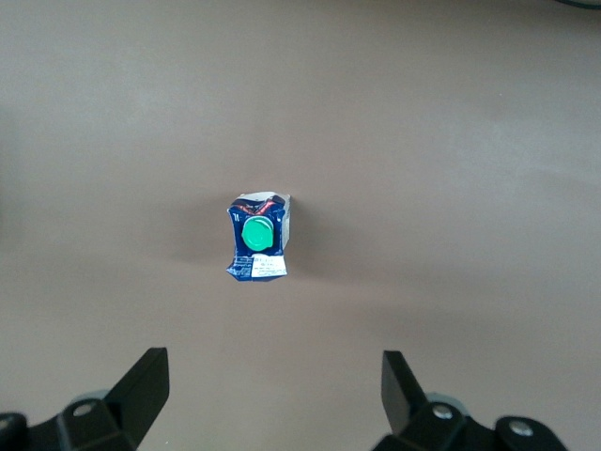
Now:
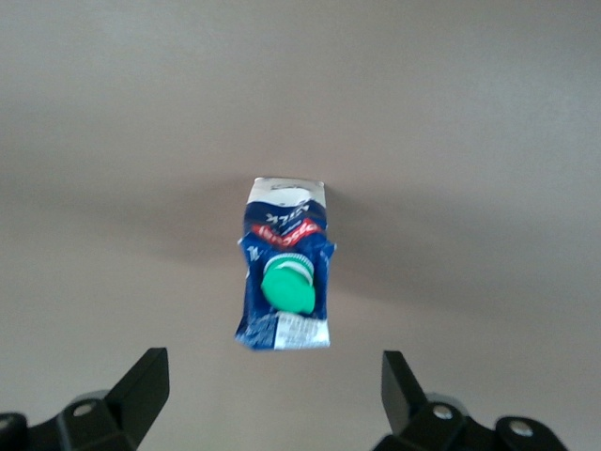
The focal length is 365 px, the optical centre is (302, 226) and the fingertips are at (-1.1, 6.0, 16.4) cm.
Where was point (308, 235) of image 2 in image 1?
[269, 206]
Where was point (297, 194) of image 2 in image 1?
[266, 194]
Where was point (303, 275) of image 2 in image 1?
[267, 226]
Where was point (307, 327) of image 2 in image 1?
[271, 262]
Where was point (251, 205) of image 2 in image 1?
[235, 201]
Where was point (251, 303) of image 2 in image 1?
[236, 247]
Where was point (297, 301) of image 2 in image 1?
[263, 241]
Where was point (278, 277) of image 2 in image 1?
[251, 227]
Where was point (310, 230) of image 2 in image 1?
[271, 204]
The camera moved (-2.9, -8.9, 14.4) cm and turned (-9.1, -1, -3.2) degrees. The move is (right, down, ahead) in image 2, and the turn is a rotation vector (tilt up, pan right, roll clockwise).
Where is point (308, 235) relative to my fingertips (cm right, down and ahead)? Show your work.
Match in image 1: (269, 206)
Lens distortion: small
Corrected for the turn = (269, 206) rotated by (9.1, 1, 3.2) degrees = (278, 145)
Parallax in y = 145 - 235 = -90 px
Pixels from centre = 145 - 226 = -81 px
Depth = (focal length * move down - pixels from centre * move ahead) / parallax = (365 * (-8.9) - (-81) * 14.4) / (-90) = (-3248.5 - (-1166.4)) / (-90) = -2082.1 / (-90) = 23.1 cm
Right of the camera = (x - centre x) * depth / focal length = (308 - 302) * 23.1 / 365 = 0.4 cm
Down from the camera = (y - centre y) * depth / focal length = (235 - 226) * 23.1 / 365 = 0.6 cm
Offset = (right, down, depth) - fingertips = (0.4, 0.6, 23.1) - (-1.1, 6.0, 16.4) = (1.5, -5.4, 6.7) cm
Between the fingers? no
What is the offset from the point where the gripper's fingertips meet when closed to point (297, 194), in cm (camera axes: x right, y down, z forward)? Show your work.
Match in image 1: (266, 194)
Lens distortion: small
Corrected for the turn = (266, 194) rotated by (9.1, 1, 3.2) degrees = (275, 133)
Parallax in y = 133 - 194 = -61 px
Pixels from centre = 133 - 226 = -93 px
Depth = (focal length * move down - pixels from centre * move ahead) / parallax = (365 * (-8.9) - (-93) * 14.4) / (-61) = (-3248.5 - (-1339.2)) / (-61) = -1909.3 / (-61) = 31.3 cm
Right of the camera = (x - centre x) * depth / focal length = (297 - 302) * 31.3 / 365 = -0.4 cm
Down from the camera = (y - centre y) * depth / focal length = (194 - 226) * 31.3 / 365 = -2.7 cm
Offset = (right, down, depth) - fingertips = (-0.4, -2.7, 31.3) - (-1.1, 6.0, 16.4) = (0.7, -8.7, 14.9) cm
Between the fingers? no
